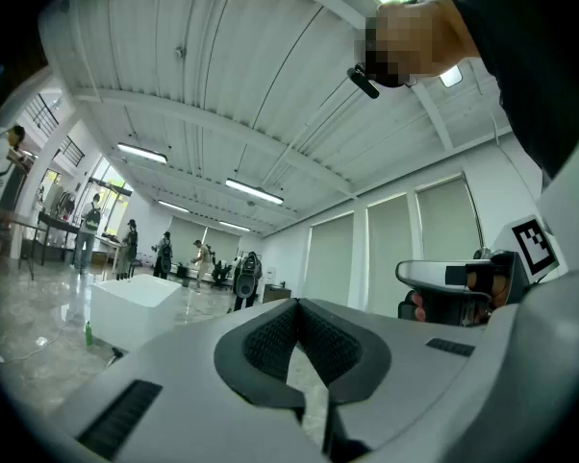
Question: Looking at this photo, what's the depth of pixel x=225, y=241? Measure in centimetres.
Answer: The depth is 507.4 cm.

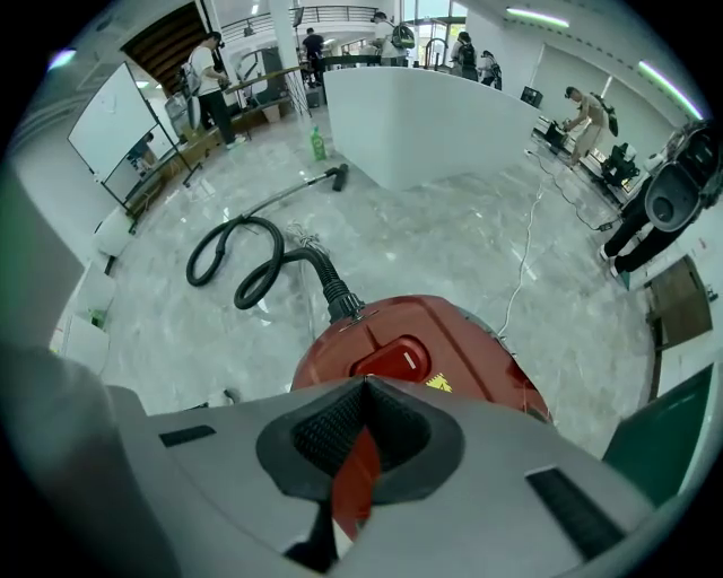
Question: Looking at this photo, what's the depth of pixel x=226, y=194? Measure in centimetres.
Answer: The depth is 97.0 cm.

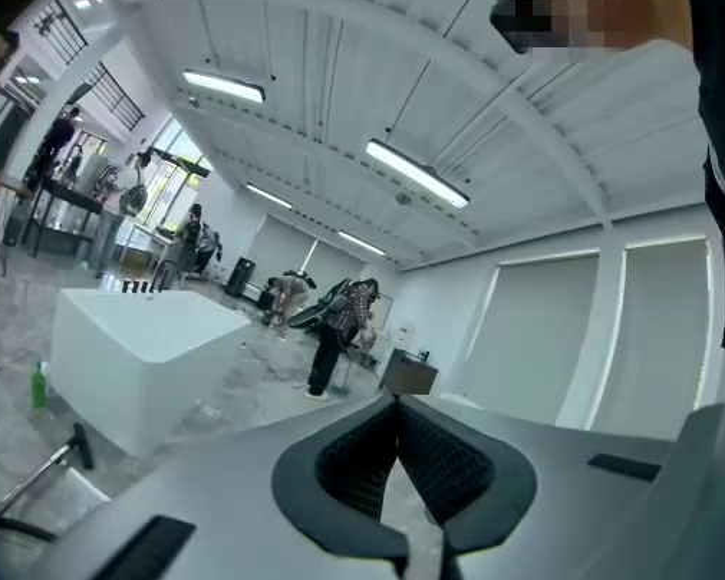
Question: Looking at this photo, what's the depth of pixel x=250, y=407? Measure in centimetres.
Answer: The depth is 162.1 cm.

